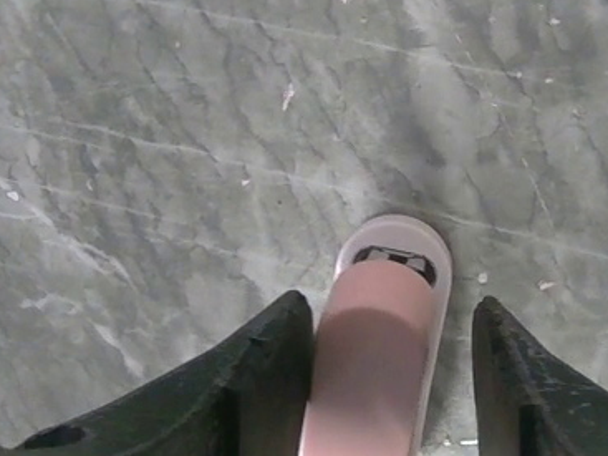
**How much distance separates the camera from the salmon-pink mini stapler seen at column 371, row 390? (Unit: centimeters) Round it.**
13 cm

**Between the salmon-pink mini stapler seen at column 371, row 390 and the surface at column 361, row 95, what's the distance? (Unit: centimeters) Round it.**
7 cm

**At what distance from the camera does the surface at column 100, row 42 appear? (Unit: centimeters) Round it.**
19 cm

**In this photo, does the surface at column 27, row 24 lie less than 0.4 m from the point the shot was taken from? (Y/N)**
Y

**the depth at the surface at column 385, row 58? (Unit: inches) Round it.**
6 in

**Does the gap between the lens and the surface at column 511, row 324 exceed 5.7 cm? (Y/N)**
Y

